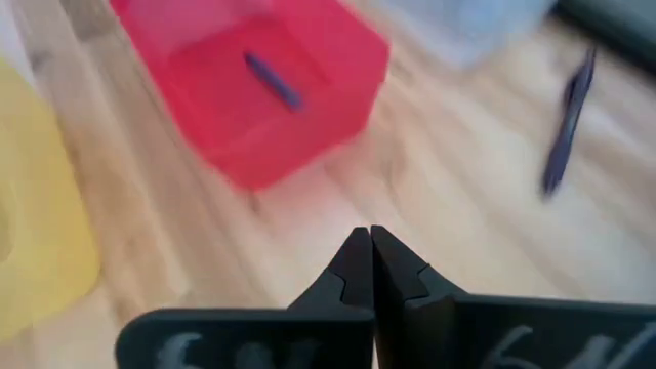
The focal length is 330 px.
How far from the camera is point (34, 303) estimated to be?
0.196 metres

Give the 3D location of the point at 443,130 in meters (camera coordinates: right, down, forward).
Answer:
(0.079, -0.041, 0.240)

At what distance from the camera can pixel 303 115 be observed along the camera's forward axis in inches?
7.04

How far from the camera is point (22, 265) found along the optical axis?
0.681 ft

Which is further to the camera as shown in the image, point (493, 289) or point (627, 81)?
point (627, 81)

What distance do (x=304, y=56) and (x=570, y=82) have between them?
210 millimetres

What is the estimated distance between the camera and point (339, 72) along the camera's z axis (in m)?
0.260

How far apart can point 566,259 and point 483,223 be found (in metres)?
0.049

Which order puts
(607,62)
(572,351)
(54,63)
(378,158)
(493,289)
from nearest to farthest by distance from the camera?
1. (572,351)
2. (493,289)
3. (378,158)
4. (607,62)
5. (54,63)

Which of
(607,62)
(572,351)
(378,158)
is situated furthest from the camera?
(607,62)

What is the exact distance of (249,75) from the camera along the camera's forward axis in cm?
27.4

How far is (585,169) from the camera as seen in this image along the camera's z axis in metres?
0.219

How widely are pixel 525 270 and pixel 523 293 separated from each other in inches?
0.55

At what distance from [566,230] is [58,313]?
0.307 metres

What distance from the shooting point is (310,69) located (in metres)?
0.274

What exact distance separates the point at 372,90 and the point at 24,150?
0.868 feet

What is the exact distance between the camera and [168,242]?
210 millimetres

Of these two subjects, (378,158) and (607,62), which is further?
(607,62)

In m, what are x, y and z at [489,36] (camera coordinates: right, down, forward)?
(0.130, -0.126, 0.275)

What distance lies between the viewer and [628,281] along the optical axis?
0.610 feet

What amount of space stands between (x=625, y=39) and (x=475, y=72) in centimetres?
12.0

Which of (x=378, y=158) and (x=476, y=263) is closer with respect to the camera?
(x=476, y=263)

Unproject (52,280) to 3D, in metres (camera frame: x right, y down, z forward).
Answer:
(-0.172, 0.057, 0.202)
